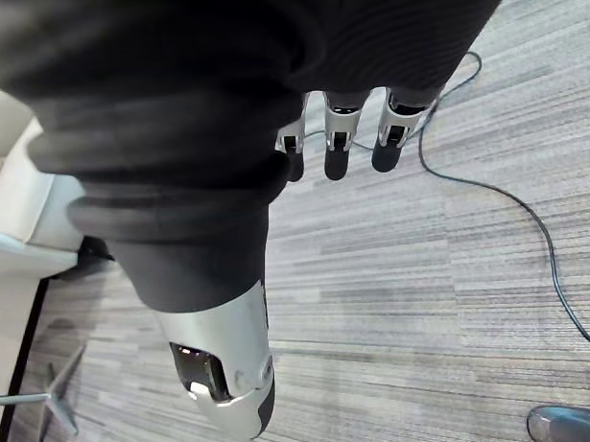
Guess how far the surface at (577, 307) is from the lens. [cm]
Depth: 46.3 centimeters.
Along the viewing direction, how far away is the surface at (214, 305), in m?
The camera is 0.069 meters from the surface at (214, 305).
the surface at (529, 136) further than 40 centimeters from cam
yep
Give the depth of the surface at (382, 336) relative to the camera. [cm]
59.4 centimeters from the camera.
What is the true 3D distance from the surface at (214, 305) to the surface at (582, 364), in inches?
About 24.5 inches apart.
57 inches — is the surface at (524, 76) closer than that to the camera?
yep
